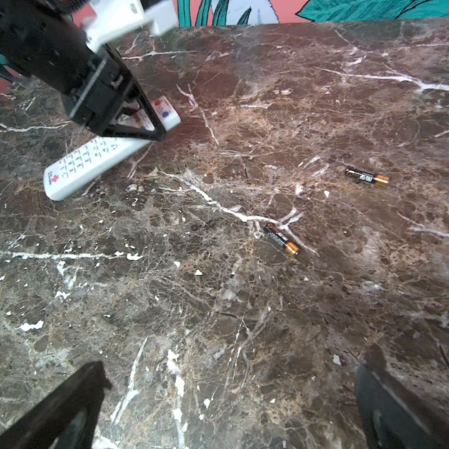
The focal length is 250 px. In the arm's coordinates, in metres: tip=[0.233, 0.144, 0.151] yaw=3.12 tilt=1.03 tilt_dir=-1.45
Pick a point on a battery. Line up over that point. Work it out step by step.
Battery: pixel (280, 239)
Where the gripper would land: (264, 386)
Error right in the image ≈ 0.027 m
Error up in the image ≈ 0.123 m
Image right, in the arm's axes = (cos(yaw), sin(yaw)) = (cos(3.12), sin(3.12)) = (-1.000, 0.022)
Image up, in the arm's axes = (-sin(yaw), cos(yaw)) = (-0.022, -1.000)
Move = error right · image right + error up · image up = 0.027 · (-1.000, 0.022) + 0.123 · (-0.022, -1.000) = (-0.030, -0.122) m
New position = tip + move = (0.233, 0.144) + (-0.030, -0.122) = (0.203, 0.022) m
Length of the move = √((-0.030)² + (-0.122)²) = 0.126 m
Lined up before the move (within 0.02 m)? 0.126 ≥ 0.02, so no
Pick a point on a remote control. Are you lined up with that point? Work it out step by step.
Remote control: pixel (102, 152)
Where the gripper would land: (264, 386)
Error right in the image ≈ -0.171 m
Error up in the image ≈ 0.232 m
Image right, in the arm's axes = (cos(yaw), sin(yaw)) = (cos(3.12), sin(3.12)) = (-1.000, 0.022)
Image up, in the arm's axes = (-sin(yaw), cos(yaw)) = (-0.022, -1.000)
Move = error right · image right + error up · image up = -0.171 · (-1.000, 0.022) + 0.232 · (-0.022, -1.000) = (0.166, -0.236) m
New position = tip + move = (0.233, 0.144) + (0.166, -0.236) = (0.399, -0.092) m
Length of the move = √(0.166² + (-0.236)²) = 0.289 m
Lined up (within 0.02 m)? 0.289 ≥ 0.02, so no
